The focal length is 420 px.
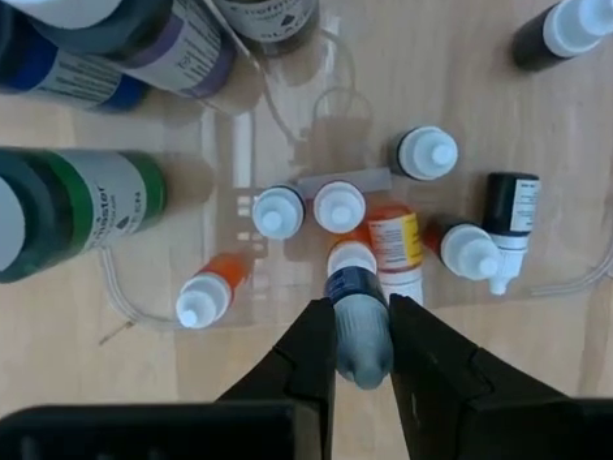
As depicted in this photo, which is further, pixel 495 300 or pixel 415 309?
pixel 495 300

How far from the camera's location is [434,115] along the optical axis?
171 millimetres

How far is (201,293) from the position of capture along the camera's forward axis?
5.71 inches

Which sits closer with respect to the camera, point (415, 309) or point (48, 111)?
point (415, 309)

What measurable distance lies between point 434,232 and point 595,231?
7.1 centimetres

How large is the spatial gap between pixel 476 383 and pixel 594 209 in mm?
151

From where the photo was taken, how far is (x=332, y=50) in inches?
6.65

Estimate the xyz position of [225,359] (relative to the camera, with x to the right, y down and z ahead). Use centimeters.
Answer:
(-3.7, 5.9, 19.4)

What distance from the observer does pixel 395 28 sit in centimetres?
16.6

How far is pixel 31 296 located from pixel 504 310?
214 millimetres

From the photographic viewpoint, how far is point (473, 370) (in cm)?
6.5

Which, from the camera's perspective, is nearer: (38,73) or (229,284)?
(38,73)

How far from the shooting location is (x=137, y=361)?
0.197 meters

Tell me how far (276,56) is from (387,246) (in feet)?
0.289

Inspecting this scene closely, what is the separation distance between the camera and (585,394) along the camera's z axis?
187 mm

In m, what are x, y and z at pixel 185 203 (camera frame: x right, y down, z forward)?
(-0.052, -0.011, 0.183)

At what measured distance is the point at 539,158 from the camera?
171 mm
